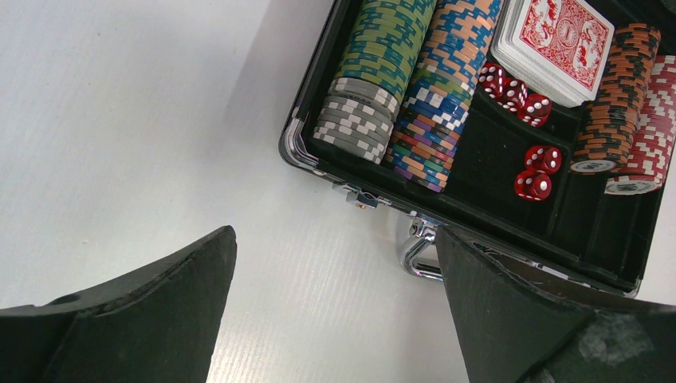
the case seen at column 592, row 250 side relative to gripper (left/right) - Right.
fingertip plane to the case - 0.051 m.
